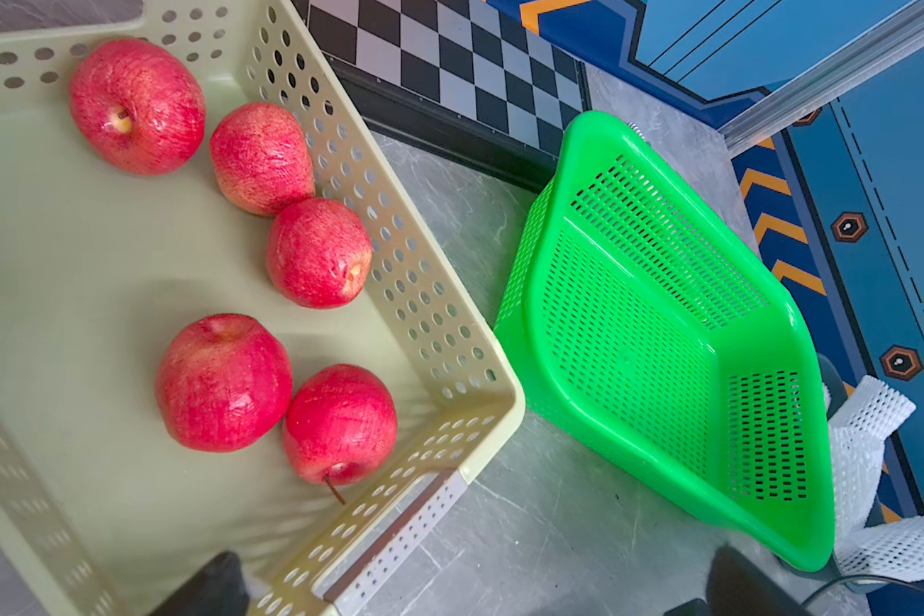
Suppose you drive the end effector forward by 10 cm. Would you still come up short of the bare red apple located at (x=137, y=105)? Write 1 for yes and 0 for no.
1
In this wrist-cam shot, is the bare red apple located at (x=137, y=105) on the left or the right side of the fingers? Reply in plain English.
Left, no doubt.
